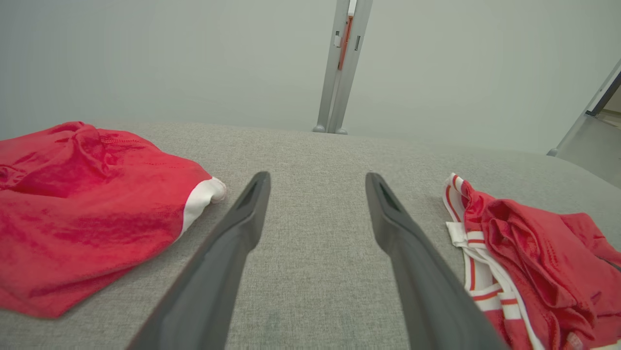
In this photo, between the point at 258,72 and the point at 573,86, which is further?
the point at 573,86

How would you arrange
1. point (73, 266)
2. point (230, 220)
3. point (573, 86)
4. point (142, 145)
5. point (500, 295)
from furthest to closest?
1. point (573, 86)
2. point (142, 145)
3. point (500, 295)
4. point (73, 266)
5. point (230, 220)

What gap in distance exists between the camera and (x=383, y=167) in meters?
0.33

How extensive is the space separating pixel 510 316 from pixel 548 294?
0.03m

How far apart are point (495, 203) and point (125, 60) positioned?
0.78 meters

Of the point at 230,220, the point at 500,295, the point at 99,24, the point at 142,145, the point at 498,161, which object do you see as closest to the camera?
the point at 230,220

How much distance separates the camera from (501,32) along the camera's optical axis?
644mm

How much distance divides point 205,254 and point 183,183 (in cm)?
13.1

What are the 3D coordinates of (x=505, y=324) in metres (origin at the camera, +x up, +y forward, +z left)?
(-0.112, 0.160, -0.138)

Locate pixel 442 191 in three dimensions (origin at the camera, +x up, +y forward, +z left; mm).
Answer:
(-31, 300, -169)

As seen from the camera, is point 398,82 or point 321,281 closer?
point 321,281

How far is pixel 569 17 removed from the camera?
0.64 meters

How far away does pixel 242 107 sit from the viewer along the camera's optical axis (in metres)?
0.68

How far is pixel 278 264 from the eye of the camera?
0.618ft

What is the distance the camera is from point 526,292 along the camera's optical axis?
16.9 cm

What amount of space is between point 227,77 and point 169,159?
491mm

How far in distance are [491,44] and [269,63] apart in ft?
2.08

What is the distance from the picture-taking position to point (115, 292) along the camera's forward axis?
155 millimetres

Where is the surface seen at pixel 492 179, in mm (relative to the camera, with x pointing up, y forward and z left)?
(-19, 352, -275)

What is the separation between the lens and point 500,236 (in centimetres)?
20.3

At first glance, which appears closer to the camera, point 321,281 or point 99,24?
point 321,281

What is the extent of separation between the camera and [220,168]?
0.28 meters

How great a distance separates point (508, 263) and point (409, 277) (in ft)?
0.62
